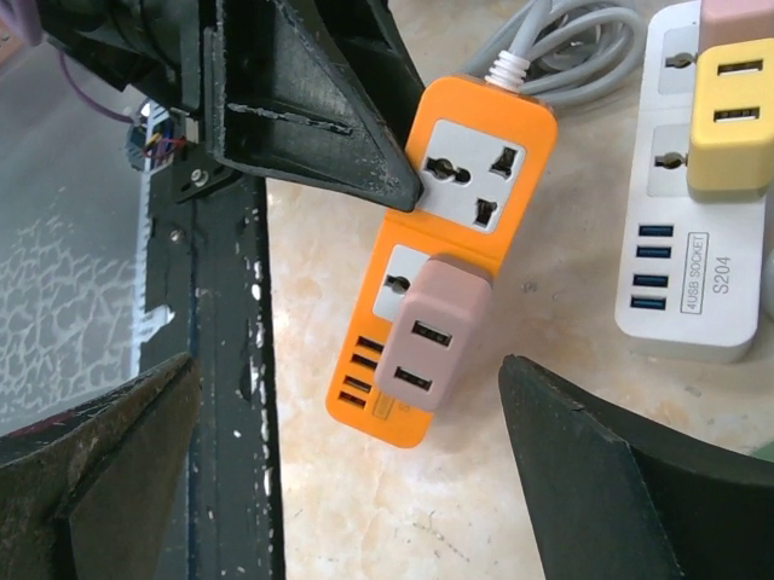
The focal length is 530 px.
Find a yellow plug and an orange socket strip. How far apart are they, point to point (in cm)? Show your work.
Yellow plug: at (741, 69), depth ≈ 17.5 cm
Orange socket strip: at (463, 102), depth ≈ 18.1 cm
Difference across the image ≈ 9.4 cm
Depth difference = 18.1 - 17.5 = 0.6 cm
Distance = √(difference across the image² + depth difference²) = √(9.4² + 0.6²) = 9.4 cm
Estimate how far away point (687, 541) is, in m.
0.065
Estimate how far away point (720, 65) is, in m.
0.177
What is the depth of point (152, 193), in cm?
45.0
